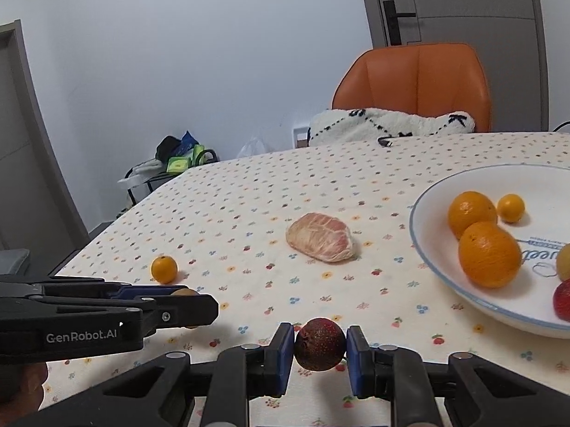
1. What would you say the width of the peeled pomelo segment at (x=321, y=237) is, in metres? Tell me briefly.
Probably around 0.037m.
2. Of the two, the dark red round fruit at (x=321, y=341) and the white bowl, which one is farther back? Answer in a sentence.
The more distant is the white bowl.
